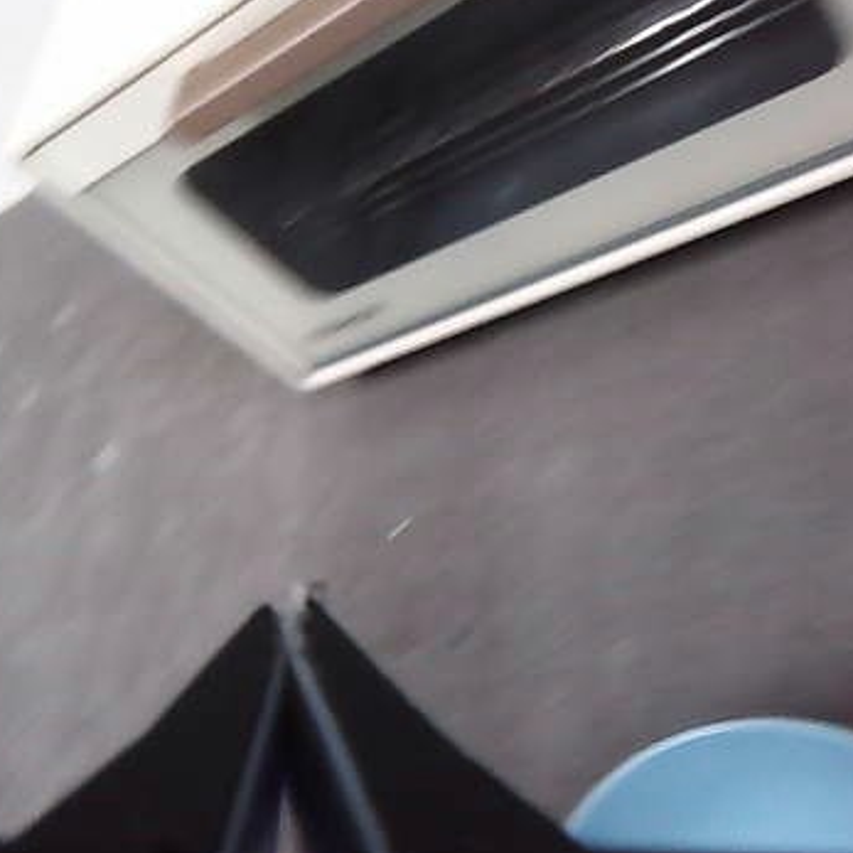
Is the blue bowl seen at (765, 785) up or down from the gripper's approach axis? down
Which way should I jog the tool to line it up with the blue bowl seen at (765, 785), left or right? right
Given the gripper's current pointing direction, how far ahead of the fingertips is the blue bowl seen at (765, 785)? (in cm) around 11.2 centimeters
